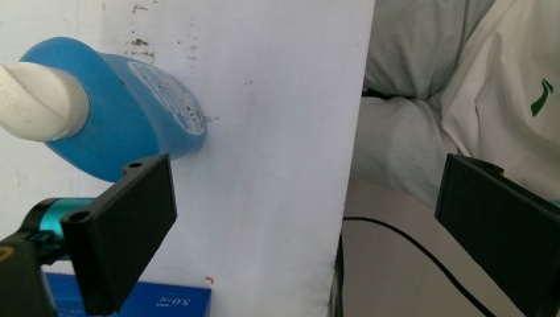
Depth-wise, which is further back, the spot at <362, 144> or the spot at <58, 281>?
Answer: The spot at <362, 144>
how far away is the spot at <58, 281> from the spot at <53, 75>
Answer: About 303mm
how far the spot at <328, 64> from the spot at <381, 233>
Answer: About 942mm
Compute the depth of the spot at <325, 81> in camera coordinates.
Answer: About 308mm
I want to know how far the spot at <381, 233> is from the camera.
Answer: About 1096mm
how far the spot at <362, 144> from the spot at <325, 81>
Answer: About 186mm
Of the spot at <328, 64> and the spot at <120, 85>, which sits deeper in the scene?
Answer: The spot at <328, 64>
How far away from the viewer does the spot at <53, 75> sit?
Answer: About 118mm
